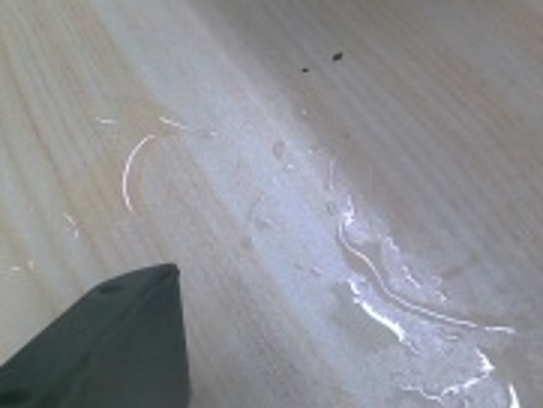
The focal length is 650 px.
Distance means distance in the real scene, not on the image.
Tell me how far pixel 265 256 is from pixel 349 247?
0.01 metres

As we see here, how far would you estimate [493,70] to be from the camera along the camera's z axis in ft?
0.43

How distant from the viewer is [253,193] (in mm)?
125

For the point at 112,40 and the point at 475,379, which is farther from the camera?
the point at 112,40

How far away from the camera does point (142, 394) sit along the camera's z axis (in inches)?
3.06

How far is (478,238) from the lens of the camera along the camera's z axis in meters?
0.11

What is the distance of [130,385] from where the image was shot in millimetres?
75

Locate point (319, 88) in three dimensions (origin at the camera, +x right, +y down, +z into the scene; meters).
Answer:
(0.010, -0.024, 0.137)

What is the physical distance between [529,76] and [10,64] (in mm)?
110

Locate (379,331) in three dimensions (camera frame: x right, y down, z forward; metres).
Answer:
(0.018, 0.021, 0.105)

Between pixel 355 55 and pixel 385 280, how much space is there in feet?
0.18

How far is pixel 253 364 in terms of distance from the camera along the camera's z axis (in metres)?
0.11

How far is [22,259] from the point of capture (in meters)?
0.12

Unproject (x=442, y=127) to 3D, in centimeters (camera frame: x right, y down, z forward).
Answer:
(3.4, -1.5, 12.6)

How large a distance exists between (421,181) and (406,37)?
0.04 metres

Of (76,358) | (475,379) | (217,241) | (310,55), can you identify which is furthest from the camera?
(310,55)

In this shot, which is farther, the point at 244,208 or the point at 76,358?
the point at 244,208

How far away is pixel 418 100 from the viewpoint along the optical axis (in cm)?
13.1

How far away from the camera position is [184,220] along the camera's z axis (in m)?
0.12

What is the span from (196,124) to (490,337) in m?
0.07

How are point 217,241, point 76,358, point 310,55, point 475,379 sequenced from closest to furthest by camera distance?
point 76,358
point 475,379
point 217,241
point 310,55

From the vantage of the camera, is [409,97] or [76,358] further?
[409,97]
